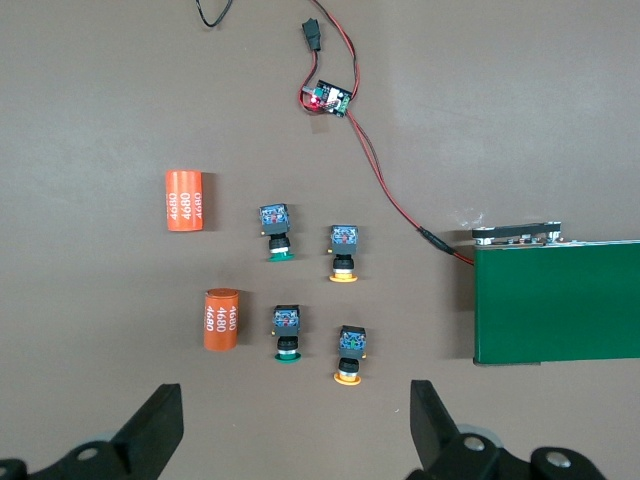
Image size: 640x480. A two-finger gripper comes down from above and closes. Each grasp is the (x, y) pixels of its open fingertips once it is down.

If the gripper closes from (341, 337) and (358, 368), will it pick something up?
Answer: No

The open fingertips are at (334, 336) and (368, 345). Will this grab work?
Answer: Yes

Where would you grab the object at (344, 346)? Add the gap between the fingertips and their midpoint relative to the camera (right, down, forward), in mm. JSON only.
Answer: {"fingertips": [[332, 351], [367, 355]], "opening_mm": 53, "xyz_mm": [39, 159, 565]}

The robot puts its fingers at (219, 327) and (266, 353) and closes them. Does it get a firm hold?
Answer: No

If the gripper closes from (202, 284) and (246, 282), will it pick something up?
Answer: No

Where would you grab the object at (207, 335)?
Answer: [[202, 315], [246, 318]]

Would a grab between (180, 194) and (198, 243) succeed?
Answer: No

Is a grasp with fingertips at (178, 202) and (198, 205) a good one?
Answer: No

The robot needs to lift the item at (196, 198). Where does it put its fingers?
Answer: [[158, 200], [218, 201]]

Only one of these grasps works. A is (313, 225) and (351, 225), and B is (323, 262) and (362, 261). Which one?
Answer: B

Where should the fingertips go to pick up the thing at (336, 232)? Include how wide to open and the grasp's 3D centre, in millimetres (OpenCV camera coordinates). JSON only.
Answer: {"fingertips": [[324, 251], [362, 252]], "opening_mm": 53, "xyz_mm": [29, 11, 546]}

